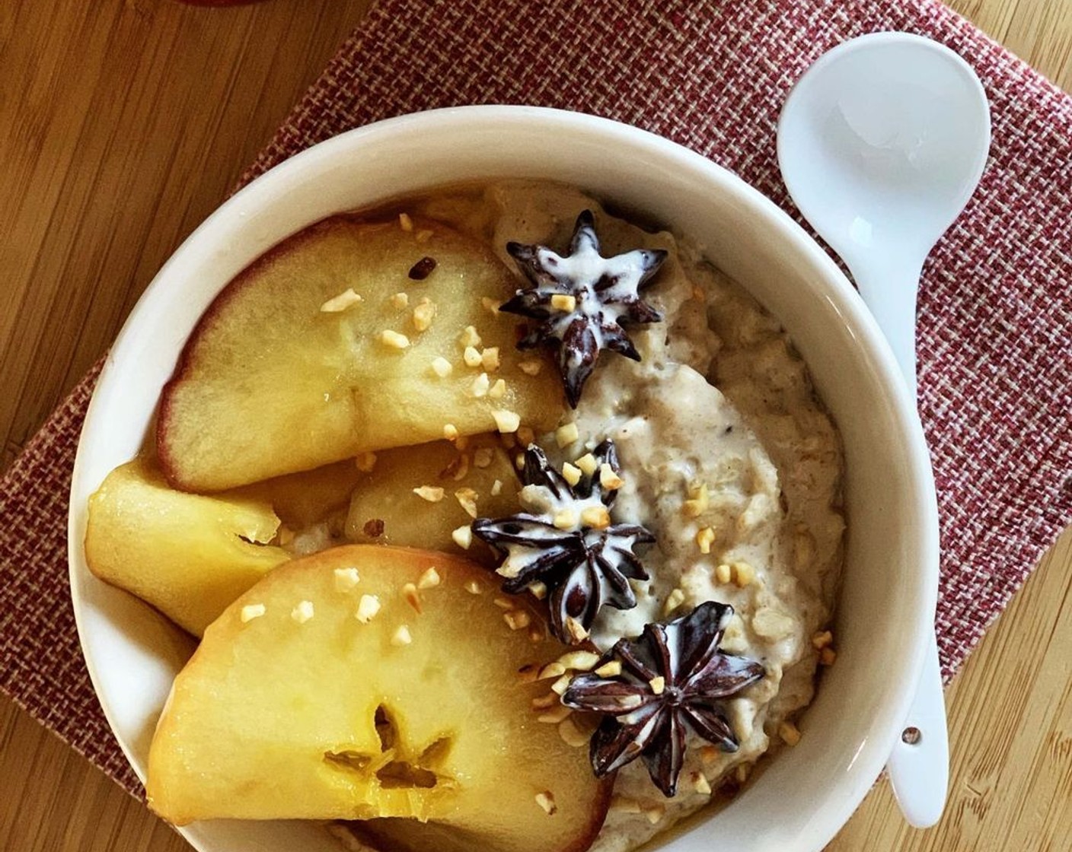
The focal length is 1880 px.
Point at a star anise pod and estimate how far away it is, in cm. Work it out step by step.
Pixel: (665, 694)
Edge pixels: (591, 762), (731, 614)
Apparent size = √((731 - 591)² + (762 - 614)²) = 204 px
Physical size ≈ 3.2 cm
Distance from the camera = focal length · physical size / apparent size = 1880 · 3.2 / 204 = 29.5 cm
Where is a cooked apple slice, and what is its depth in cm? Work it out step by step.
Pixel: (346, 355)
Edge pixels: (160, 409), (514, 319)
Apparent size = √((514 - 160)² + (409 - 319)²) = 365 px
Physical size ≈ 5.8 cm
Distance from the camera = focal length · physical size / apparent size = 1880 · 5.8 / 365 = 29.9 cm
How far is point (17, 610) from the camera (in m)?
0.334
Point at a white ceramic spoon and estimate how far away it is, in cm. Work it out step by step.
Pixel: (885, 225)
Edge pixels: (875, 38), (923, 825)
Apparent size = √((923 - 875)² + (825 - 38)²) = 788 px
Physical size ≈ 13.6 cm
Distance from the camera = focal length · physical size / apparent size = 1880 · 13.6 / 788 = 32.4 cm
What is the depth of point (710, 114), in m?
0.329
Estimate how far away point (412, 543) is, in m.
0.300
